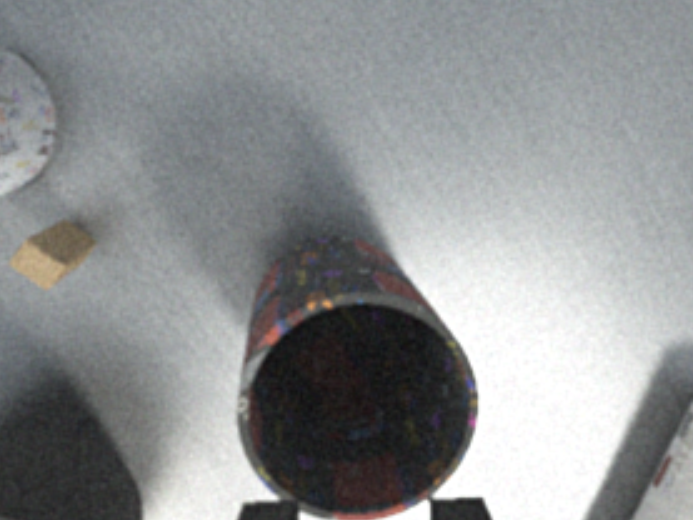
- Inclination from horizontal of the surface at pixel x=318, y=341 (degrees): 0°
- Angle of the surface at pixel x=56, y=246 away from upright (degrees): 1°
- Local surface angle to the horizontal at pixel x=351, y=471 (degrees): 90°
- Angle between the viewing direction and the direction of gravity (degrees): 12°
